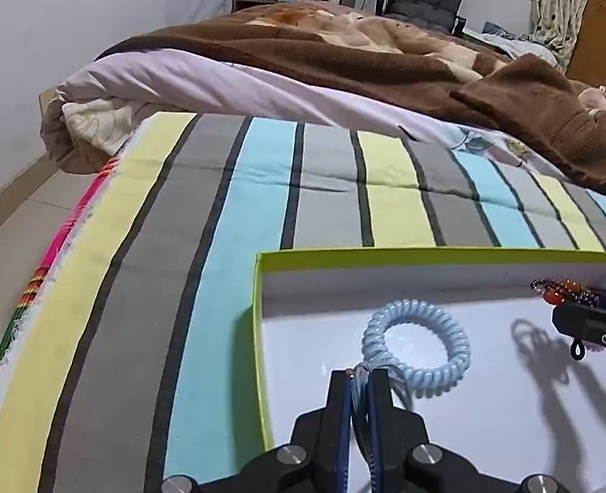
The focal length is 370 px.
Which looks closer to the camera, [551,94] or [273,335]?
[273,335]

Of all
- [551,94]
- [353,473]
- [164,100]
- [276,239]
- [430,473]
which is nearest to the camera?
[430,473]

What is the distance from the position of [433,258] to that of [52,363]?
21.0 centimetres

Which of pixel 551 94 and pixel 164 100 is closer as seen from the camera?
pixel 164 100

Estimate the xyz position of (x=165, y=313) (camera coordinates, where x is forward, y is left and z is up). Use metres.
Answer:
(0.183, 0.072, -0.033)

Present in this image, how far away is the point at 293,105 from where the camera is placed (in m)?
0.50

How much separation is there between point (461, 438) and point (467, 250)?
10.4cm

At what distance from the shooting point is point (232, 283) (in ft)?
0.66

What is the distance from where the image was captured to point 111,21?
3.746 ft

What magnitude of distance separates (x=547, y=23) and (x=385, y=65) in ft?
6.90

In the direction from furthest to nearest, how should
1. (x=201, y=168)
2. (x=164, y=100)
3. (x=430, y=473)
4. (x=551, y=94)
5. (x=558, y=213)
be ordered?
(x=551, y=94), (x=164, y=100), (x=558, y=213), (x=201, y=168), (x=430, y=473)

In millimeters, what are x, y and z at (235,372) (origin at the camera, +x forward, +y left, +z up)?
(163, 32, -57)

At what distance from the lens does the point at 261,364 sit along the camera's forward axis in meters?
0.14

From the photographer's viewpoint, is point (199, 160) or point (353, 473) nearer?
point (353, 473)

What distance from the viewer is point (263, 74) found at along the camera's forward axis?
52.1 cm

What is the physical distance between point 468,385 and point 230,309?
5.07 inches

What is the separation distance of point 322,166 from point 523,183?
21.5 centimetres

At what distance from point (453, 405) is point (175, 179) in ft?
0.78

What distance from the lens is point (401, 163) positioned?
309mm

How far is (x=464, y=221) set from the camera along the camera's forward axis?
10.59 inches

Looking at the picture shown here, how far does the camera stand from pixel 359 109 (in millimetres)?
494

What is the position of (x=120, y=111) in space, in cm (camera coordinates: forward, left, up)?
(49.4, 28.2, 20.9)

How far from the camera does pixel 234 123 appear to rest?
1.118 ft
